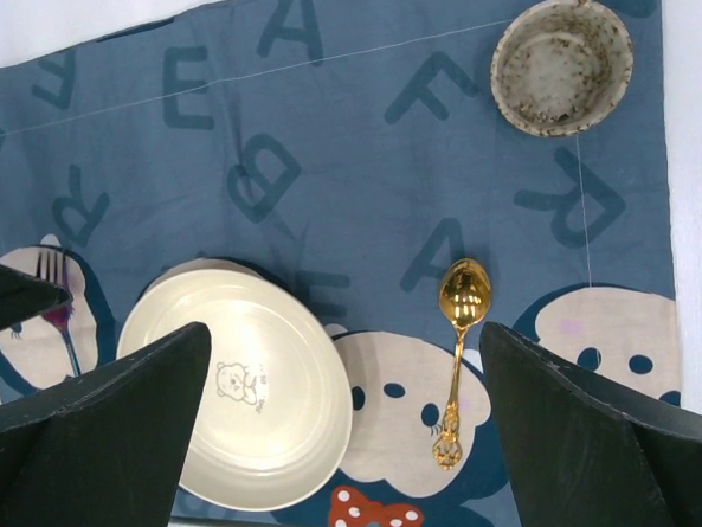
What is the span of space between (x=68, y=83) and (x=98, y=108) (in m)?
0.034

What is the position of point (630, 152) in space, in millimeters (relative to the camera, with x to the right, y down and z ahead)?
(170, -68, 279)

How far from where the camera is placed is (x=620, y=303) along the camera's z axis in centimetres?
29.5

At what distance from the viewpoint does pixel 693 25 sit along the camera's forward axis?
26.3 cm

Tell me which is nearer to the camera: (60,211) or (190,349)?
(190,349)

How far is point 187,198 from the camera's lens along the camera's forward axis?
1.185 ft

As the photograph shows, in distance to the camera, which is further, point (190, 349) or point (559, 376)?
point (190, 349)

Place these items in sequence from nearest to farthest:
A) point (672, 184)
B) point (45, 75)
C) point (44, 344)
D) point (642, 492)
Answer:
point (642, 492), point (672, 184), point (45, 75), point (44, 344)

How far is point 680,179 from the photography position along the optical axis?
27.7 cm

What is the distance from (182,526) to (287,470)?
0.457 feet

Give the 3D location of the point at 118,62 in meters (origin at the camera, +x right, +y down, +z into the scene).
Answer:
(-0.179, -0.155, 0.357)

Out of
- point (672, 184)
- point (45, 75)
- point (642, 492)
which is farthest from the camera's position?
point (45, 75)

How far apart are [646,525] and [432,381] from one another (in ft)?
0.901

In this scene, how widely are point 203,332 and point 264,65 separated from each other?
24.6 centimetres

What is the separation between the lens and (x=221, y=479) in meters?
0.385

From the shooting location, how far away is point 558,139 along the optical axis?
0.289 metres

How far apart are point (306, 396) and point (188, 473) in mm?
127

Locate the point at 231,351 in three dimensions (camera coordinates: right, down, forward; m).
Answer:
(-0.096, 0.070, 0.372)

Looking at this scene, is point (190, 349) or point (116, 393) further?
point (190, 349)

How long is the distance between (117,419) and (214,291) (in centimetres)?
27.9

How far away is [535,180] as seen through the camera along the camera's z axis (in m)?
0.296

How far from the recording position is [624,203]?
0.285 m

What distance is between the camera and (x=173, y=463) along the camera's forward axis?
4.69 inches
